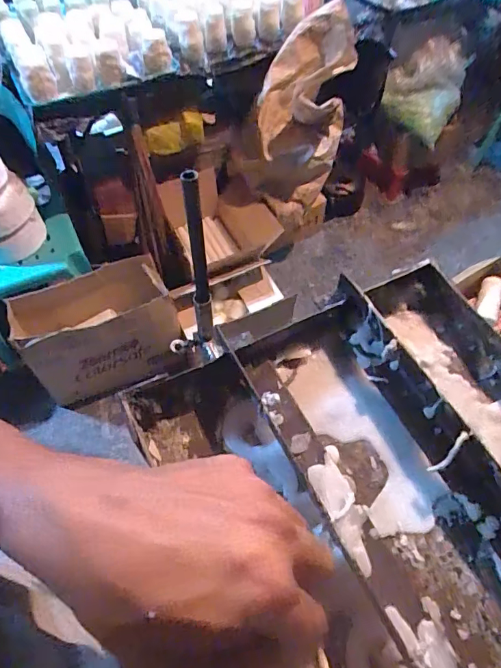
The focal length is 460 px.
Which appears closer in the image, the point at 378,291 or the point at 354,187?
the point at 378,291

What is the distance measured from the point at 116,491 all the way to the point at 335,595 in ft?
0.487

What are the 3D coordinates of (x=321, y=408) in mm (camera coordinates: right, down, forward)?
(49, 52, 319)

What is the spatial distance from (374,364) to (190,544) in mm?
186

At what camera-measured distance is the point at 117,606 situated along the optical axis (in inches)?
6.95

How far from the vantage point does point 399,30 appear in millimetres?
1263

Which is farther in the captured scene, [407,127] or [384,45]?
[407,127]

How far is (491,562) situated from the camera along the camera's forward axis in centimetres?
26.2

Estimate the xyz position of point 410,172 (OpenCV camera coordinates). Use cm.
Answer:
(58.4, -59.1, 167.1)

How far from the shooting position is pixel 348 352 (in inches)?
13.00

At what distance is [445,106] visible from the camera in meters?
1.512

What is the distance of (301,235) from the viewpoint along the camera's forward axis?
1793 mm

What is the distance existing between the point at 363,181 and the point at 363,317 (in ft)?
5.020

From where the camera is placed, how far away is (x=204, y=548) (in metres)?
0.187

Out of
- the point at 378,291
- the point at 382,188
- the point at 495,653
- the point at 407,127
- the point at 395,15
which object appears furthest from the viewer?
the point at 382,188

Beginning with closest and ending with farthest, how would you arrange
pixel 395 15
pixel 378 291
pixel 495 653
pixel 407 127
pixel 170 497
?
pixel 170 497 < pixel 495 653 < pixel 378 291 < pixel 395 15 < pixel 407 127

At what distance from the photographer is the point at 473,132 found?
1571mm

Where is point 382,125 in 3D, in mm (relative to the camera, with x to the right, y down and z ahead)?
(436, -686, 1507)

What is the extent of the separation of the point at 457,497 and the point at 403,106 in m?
1.462

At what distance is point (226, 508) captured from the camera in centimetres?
20.1

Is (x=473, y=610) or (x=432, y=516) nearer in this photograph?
(x=473, y=610)

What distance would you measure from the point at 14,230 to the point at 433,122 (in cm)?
138.5

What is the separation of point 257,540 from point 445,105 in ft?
5.532
